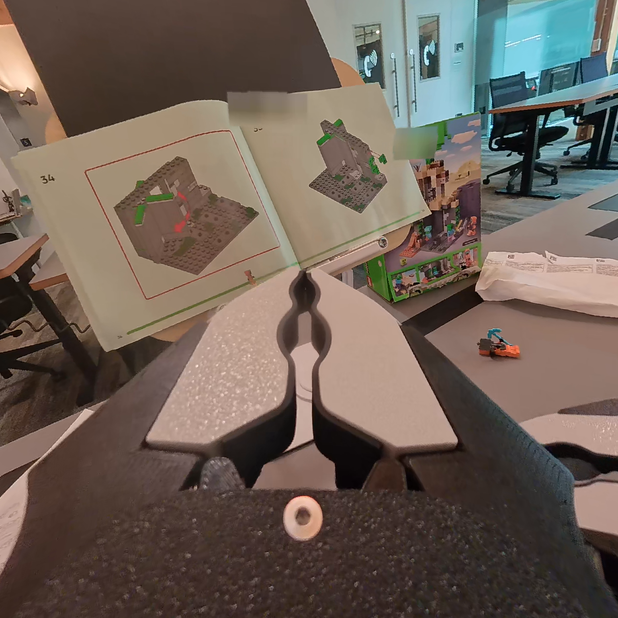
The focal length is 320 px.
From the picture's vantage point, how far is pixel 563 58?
14.600 ft

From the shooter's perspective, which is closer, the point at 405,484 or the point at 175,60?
the point at 405,484

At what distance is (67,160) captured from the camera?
10.09 inches

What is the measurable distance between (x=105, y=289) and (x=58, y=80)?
0.176 m

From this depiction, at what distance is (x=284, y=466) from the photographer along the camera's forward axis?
0.346 meters

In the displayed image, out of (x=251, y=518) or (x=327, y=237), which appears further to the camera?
(x=327, y=237)

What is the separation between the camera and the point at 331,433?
0.071 m

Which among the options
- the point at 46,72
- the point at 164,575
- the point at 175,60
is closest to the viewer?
the point at 164,575

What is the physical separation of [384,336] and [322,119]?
33.8 cm

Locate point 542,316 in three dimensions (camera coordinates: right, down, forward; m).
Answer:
(0.332, 0.010, 0.463)

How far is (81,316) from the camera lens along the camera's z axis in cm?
259.2

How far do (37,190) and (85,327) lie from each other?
259.6cm

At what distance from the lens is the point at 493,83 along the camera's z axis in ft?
10.135

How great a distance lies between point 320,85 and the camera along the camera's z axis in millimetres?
359

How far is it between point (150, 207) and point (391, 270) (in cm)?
38.1

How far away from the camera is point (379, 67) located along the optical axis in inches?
179.36

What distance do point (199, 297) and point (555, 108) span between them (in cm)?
339.5

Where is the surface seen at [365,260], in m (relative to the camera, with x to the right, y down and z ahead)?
(0.065, -0.057, 0.373)

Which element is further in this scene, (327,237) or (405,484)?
(327,237)

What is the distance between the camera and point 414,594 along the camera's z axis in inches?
1.72

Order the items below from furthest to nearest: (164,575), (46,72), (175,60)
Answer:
(175,60) → (46,72) → (164,575)

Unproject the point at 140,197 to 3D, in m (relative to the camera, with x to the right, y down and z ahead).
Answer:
(-0.147, -0.097, 0.276)

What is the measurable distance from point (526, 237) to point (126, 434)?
2.762 feet
